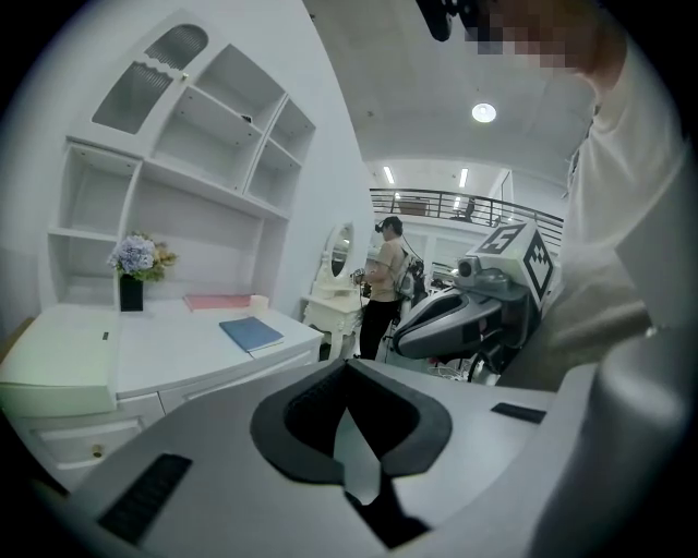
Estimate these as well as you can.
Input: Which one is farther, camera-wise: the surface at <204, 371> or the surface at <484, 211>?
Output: surface at <484, 211>
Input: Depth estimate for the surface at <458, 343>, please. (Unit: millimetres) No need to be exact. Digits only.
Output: 127
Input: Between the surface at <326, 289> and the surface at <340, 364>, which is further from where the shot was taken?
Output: surface at <326, 289>
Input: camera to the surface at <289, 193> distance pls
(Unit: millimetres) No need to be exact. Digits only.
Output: 842
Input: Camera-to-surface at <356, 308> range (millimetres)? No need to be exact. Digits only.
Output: 1409
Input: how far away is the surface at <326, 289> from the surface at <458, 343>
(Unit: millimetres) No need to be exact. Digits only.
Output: 1400
